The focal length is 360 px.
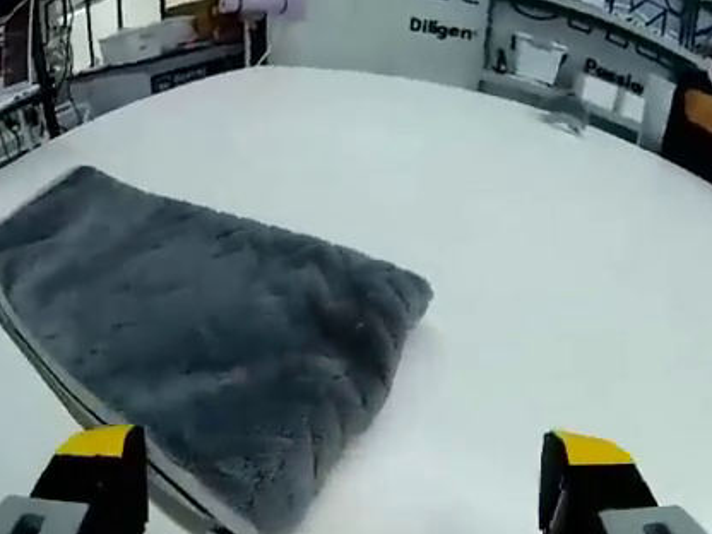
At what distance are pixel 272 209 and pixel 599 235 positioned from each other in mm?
354

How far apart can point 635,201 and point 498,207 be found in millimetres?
299

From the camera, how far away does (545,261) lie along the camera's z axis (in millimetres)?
293

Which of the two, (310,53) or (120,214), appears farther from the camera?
(310,53)

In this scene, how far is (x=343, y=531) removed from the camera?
5.15 inches

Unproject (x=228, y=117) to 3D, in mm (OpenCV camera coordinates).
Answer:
(-226, -267, 576)

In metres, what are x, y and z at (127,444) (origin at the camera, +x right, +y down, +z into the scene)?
(-0.066, 0.052, 0.081)

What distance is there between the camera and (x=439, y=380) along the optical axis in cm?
19.8

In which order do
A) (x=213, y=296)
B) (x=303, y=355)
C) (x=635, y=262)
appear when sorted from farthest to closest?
(x=635, y=262) → (x=213, y=296) → (x=303, y=355)

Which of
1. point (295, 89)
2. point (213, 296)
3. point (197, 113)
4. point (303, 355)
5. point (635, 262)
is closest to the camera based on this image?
point (303, 355)

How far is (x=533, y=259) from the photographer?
295 mm

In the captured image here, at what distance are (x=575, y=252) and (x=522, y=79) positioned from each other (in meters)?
1.908

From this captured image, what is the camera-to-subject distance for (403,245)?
0.297m

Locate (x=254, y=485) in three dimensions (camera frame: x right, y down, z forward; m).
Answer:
(-0.038, 0.083, 0.115)

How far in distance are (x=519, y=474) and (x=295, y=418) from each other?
0.392 ft

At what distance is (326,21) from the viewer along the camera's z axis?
88.39 inches

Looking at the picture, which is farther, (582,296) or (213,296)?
(582,296)

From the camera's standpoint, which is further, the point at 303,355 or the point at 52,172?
the point at 52,172

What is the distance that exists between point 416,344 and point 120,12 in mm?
5750

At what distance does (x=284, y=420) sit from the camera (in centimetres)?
14.0

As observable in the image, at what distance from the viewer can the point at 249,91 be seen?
2.464 feet

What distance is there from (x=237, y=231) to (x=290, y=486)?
0.574ft

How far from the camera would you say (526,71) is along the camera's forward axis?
1.765 m
